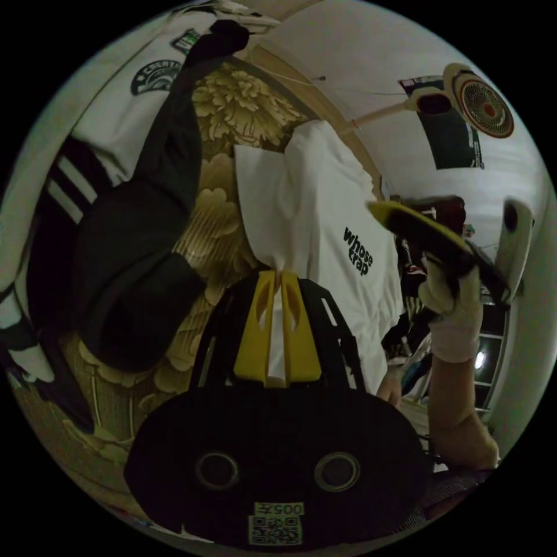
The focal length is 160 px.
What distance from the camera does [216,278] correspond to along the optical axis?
0.20 meters

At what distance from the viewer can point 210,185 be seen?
0.576ft

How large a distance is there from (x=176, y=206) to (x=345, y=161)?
38.2cm

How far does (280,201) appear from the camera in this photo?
23.5cm

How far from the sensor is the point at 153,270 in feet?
0.41

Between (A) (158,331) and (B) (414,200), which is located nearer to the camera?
(A) (158,331)

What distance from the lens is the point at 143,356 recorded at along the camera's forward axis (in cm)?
10.9

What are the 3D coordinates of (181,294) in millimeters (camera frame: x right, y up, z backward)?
(-103, -11, -152)

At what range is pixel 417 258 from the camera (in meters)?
1.87

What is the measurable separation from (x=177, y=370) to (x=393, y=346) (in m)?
0.83

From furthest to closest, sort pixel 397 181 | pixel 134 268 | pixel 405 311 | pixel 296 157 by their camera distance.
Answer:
pixel 397 181 → pixel 405 311 → pixel 296 157 → pixel 134 268

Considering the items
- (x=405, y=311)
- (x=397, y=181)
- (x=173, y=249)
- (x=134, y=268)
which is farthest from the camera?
(x=397, y=181)

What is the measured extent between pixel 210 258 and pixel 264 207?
0.358 feet

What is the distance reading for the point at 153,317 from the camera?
124 millimetres

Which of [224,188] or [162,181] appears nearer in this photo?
[162,181]

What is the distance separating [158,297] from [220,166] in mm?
181

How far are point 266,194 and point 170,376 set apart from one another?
0.29 meters

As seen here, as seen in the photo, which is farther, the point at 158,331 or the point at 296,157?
the point at 296,157

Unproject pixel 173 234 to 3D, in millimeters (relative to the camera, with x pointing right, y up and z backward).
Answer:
(-113, 52, -147)

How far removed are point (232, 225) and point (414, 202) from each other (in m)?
3.04

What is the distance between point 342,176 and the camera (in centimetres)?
31.5

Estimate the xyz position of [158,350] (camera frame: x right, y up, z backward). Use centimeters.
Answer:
(-11.9, -6.5, -12.6)

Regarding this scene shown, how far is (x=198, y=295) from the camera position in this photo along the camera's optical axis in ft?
0.59
